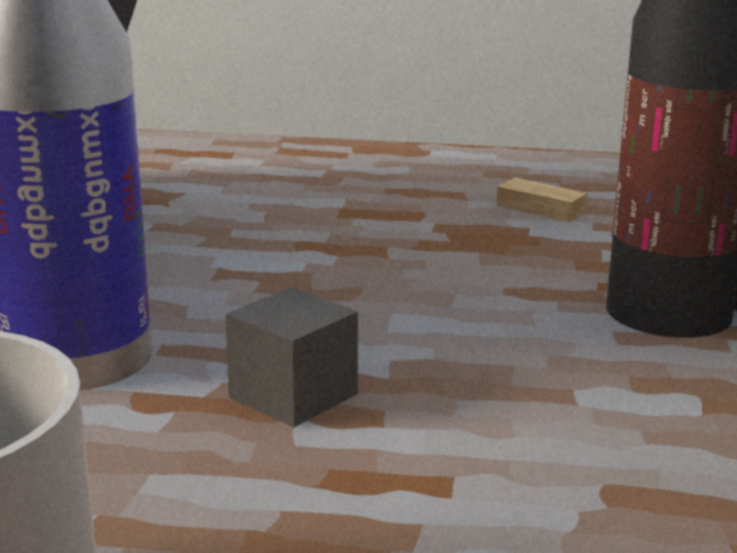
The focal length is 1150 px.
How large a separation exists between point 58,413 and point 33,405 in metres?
0.049

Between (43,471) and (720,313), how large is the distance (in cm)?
34.3

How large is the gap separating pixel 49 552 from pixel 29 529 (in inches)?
0.46

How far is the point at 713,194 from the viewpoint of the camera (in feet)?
1.639

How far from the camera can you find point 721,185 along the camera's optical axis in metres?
0.499

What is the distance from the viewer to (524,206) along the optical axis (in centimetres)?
68.7

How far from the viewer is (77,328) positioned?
0.464 metres

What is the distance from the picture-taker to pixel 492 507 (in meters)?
0.397

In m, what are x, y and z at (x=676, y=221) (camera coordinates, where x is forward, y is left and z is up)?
(0.505, -0.136, 0.024)

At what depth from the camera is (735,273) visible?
52.5 cm

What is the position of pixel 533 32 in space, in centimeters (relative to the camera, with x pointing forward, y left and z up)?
(94.5, -13.6, 20.1)

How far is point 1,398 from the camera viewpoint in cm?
34.2

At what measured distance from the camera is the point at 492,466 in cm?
42.1

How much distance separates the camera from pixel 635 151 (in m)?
0.509

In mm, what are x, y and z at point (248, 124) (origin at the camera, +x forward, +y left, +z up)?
(1010, 105, 133)
